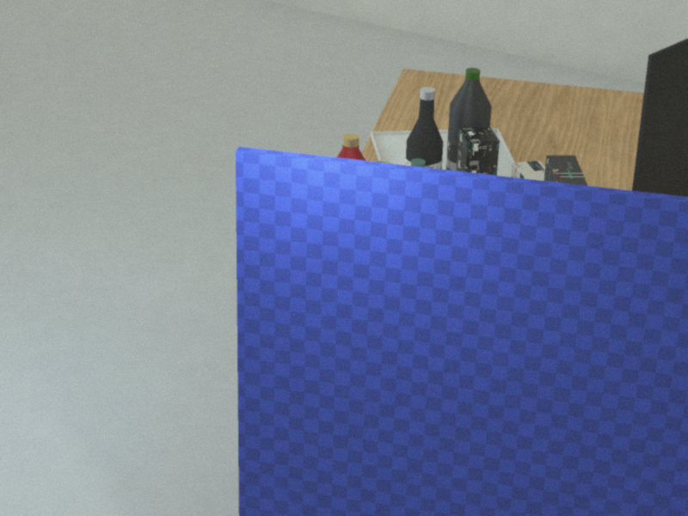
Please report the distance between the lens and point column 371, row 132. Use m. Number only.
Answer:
3.72
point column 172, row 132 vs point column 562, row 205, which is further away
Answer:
point column 172, row 132
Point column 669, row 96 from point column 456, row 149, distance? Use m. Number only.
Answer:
0.47
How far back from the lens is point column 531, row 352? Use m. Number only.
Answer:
2.60
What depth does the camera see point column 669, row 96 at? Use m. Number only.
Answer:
3.08
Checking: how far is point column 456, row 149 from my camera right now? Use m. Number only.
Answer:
3.32
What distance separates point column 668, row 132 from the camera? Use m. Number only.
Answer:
3.12
